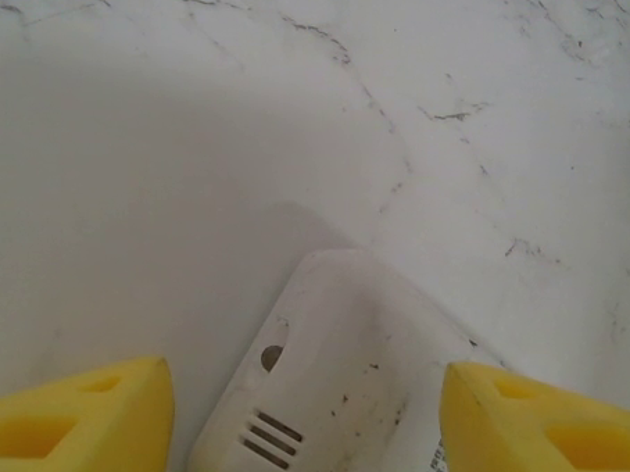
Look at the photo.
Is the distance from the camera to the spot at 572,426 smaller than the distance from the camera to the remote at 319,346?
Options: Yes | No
Yes
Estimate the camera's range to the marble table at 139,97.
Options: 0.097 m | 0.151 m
0.097 m
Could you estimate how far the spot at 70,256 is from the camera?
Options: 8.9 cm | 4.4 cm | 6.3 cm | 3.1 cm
8.9 cm
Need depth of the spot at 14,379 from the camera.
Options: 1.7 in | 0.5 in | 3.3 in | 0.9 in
3.3 in
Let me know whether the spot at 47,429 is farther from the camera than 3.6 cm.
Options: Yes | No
Yes
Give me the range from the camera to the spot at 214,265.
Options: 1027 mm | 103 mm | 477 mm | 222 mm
103 mm
